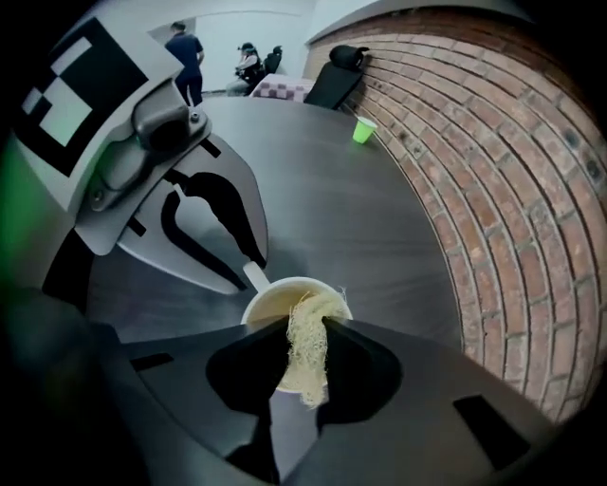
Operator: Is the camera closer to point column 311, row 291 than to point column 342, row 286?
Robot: yes
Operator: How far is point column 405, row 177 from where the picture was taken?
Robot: 43.9 cm
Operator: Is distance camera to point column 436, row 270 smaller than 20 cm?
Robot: no
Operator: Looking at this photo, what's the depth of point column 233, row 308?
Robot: 17.0 cm
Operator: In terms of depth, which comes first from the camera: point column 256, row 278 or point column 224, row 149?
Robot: point column 224, row 149
